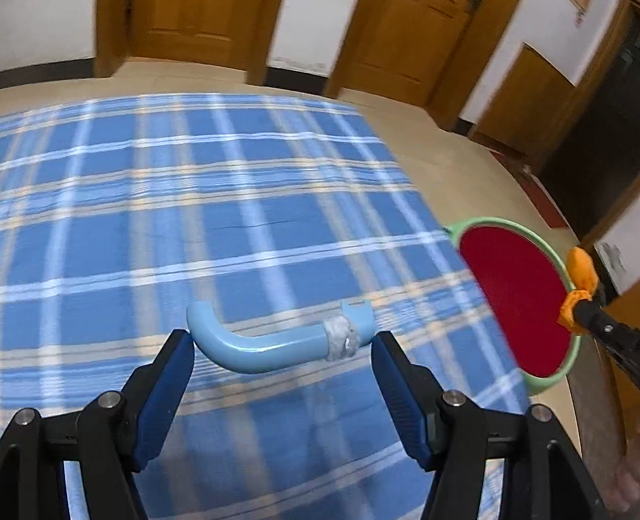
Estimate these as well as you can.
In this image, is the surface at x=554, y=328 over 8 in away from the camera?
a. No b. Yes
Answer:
b
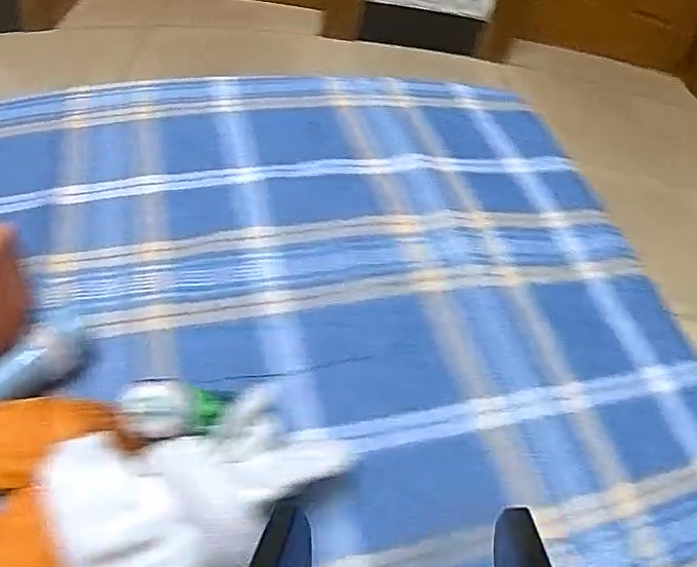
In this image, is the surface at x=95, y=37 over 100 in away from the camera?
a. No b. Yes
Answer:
a
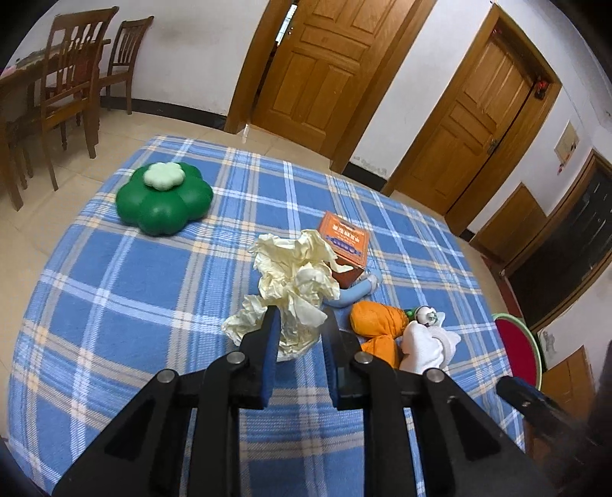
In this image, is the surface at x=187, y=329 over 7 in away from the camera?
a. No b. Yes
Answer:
a
